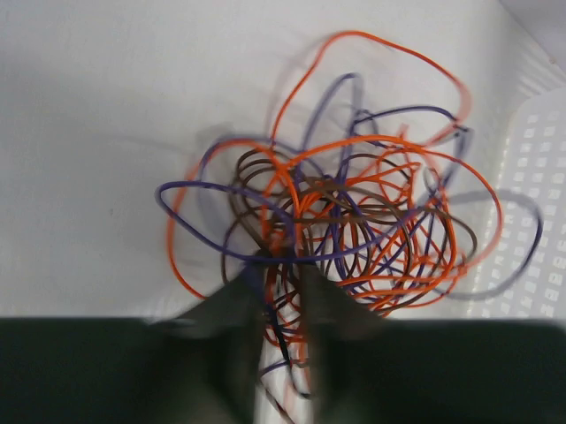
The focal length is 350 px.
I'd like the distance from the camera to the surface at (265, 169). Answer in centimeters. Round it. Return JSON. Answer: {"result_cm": 17}
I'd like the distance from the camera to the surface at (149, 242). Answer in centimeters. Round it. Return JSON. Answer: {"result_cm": 15}
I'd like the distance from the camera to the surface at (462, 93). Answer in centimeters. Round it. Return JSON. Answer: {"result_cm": 24}
